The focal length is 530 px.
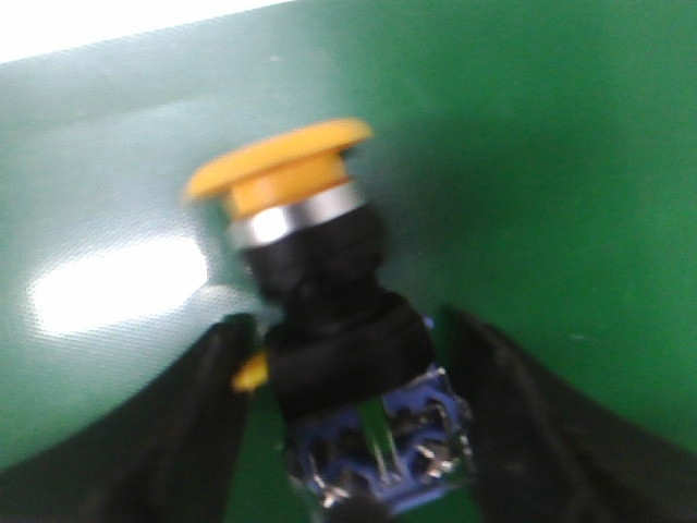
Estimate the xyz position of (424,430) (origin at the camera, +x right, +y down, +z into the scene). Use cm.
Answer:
(1.4, 3.7, 10.3)

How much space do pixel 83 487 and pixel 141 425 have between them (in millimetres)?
14

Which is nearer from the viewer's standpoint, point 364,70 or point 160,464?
point 160,464

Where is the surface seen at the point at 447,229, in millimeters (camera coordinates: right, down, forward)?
(25, -2, 135)

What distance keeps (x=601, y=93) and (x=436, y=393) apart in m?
0.09

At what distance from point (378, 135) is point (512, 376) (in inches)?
2.66

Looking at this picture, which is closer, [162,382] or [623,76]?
[162,382]

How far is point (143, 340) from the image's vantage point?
0.420 feet

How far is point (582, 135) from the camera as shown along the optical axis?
0.14 metres

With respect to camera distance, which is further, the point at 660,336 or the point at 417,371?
the point at 660,336

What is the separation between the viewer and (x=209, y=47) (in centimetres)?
13.0

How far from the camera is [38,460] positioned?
0.07 meters

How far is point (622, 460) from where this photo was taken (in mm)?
69

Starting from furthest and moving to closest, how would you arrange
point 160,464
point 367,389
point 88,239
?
point 88,239, point 367,389, point 160,464

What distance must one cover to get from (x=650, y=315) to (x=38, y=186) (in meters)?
0.15

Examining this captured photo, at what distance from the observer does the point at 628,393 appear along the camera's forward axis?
0.14 m

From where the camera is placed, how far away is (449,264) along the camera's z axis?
0.441 ft

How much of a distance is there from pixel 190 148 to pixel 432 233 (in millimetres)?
63

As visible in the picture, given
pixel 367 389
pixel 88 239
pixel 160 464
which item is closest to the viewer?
pixel 160 464

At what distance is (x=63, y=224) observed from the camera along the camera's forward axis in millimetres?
126

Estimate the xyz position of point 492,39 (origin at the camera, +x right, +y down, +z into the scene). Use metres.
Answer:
(0.036, -0.050, 0.136)

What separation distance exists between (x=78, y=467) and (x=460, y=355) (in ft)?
0.25

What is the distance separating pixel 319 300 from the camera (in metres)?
0.10
